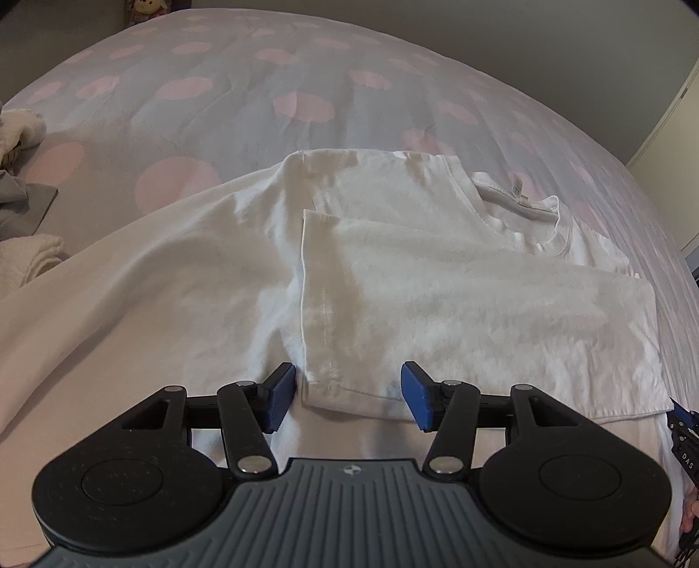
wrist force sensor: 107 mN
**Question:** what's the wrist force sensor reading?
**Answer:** The wrist force sensor reads 107 mN.

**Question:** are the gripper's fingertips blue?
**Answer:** Yes, both fingertips are blue.

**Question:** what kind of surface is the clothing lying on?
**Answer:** It's on a soft grey fabric surface with pinkish polka dots.

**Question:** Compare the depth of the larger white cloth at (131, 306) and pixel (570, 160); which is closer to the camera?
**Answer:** The larger white cloth at (131, 306)

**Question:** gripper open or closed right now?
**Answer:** The gripper is open, with a gap between its two fingertips.

